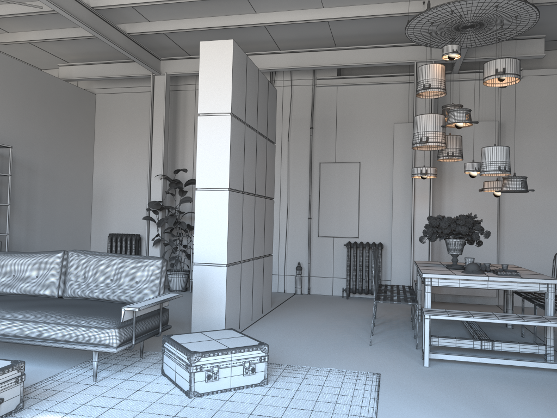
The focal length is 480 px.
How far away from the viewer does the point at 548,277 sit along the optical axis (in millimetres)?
4729

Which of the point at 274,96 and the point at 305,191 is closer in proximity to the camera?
the point at 274,96

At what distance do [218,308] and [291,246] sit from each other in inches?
144

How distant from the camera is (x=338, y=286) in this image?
27.9 feet

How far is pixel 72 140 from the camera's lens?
9.06 m

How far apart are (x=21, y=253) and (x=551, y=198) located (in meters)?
7.57

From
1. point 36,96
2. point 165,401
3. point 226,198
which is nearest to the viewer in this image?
point 165,401

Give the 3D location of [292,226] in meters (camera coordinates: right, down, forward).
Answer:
(0.26, 0.32, 8.72)

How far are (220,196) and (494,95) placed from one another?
5345 millimetres

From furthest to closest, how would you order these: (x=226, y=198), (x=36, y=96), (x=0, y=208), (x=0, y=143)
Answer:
(x=36, y=96), (x=0, y=208), (x=0, y=143), (x=226, y=198)

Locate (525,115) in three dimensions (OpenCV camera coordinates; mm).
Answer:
(4038, -1536, 7895)

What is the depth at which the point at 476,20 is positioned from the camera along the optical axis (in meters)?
5.62

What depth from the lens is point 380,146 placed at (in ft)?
27.6

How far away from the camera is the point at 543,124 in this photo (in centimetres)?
782

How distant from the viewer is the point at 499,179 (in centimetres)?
795

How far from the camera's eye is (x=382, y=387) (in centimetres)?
375

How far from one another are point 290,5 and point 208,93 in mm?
2392

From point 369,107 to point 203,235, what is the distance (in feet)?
14.9

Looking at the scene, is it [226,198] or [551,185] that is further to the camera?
[551,185]

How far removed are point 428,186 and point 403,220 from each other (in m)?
0.79

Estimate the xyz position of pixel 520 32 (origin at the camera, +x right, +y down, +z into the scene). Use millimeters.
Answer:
(2979, -2163, 5930)

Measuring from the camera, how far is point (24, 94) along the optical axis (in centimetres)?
788
